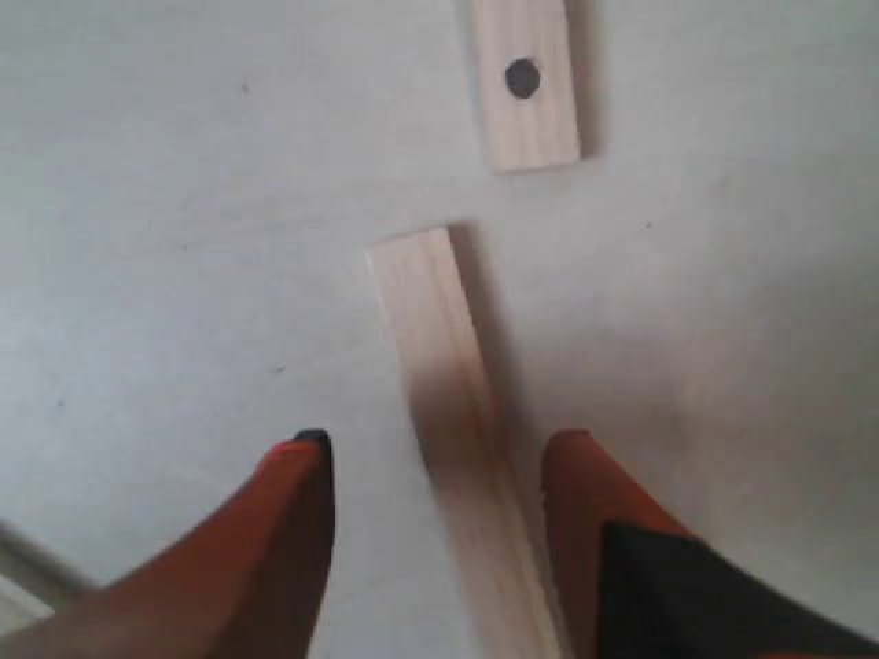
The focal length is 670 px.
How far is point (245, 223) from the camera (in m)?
0.141
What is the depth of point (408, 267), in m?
0.140
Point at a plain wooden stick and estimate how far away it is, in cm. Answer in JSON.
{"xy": [447, 412], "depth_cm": 14.0}
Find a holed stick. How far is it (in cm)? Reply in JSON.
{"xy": [525, 83], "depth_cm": 12.9}
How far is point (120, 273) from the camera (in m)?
0.142
